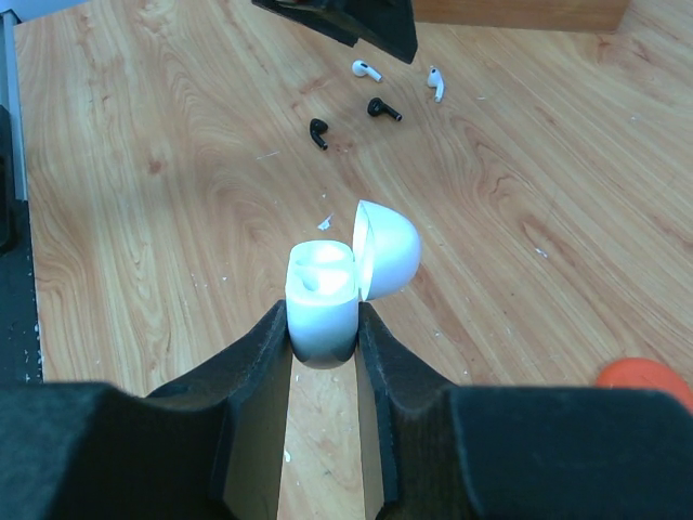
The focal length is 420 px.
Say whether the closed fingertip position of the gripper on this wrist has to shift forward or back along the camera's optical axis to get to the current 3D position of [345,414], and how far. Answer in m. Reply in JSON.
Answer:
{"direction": "forward", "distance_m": 0.107}

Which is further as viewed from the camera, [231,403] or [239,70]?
[239,70]

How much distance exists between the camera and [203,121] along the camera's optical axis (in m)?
0.403

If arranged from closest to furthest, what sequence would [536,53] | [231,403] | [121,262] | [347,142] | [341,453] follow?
1. [231,403]
2. [341,453]
3. [121,262]
4. [347,142]
5. [536,53]

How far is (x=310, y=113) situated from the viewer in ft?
1.294

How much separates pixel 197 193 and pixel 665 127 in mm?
394

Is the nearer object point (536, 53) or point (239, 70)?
point (536, 53)

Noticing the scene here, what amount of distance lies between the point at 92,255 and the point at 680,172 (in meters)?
0.465

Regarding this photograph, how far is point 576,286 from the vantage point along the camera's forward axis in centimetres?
28.2

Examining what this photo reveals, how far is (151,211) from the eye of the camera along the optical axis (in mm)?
354

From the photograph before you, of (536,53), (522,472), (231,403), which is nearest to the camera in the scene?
(522,472)

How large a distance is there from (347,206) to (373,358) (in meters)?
0.248

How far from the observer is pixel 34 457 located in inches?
1.21

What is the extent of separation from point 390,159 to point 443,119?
0.215 feet

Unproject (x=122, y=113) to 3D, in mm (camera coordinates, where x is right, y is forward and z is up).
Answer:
(-224, 423, 146)

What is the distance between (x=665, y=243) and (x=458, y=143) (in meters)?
0.168

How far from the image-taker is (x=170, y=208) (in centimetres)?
35.3

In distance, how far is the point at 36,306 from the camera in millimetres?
318

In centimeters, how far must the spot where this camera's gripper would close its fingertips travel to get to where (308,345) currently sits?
3.3

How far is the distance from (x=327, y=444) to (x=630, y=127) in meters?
0.346

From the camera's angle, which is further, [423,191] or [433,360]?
[423,191]

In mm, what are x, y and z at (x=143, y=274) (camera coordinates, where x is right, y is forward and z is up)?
(-154, 323, -13)

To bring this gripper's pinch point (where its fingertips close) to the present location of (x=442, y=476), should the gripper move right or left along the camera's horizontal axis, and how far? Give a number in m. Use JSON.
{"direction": "right", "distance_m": 0.016}

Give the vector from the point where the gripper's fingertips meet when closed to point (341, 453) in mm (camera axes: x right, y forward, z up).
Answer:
(5, 96, -95)

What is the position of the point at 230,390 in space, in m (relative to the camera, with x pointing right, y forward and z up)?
(-0.020, 0.075, -0.024)

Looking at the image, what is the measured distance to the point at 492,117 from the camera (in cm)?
36.8

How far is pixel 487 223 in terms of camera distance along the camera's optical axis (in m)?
0.314
